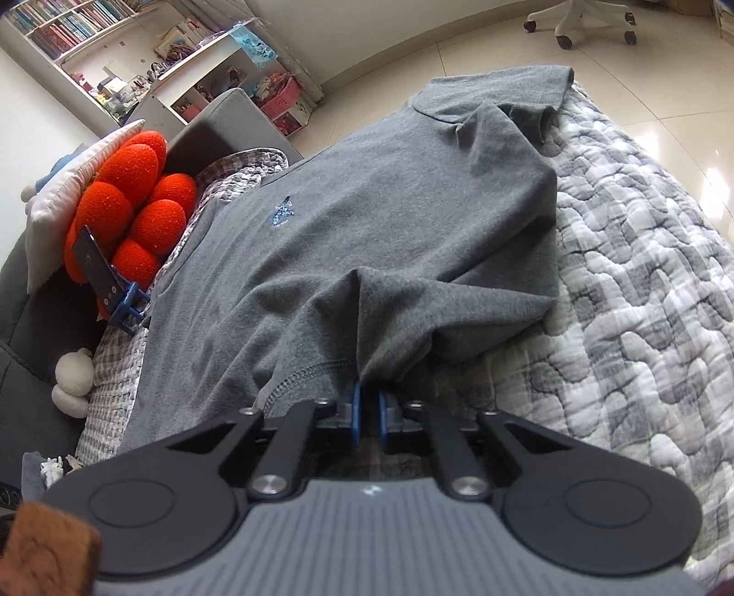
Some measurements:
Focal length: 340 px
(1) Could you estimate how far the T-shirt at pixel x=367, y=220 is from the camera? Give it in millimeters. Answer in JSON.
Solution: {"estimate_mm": 251}
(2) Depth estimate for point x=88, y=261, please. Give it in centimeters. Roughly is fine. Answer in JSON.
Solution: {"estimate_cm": 45}
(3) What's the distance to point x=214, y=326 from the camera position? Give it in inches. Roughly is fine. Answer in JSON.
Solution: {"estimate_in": 11}
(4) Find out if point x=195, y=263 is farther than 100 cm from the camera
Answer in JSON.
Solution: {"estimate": false}
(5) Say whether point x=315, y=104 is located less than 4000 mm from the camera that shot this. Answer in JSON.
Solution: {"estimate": true}
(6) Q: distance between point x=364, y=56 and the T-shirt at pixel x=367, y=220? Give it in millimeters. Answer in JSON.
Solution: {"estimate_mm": 1939}
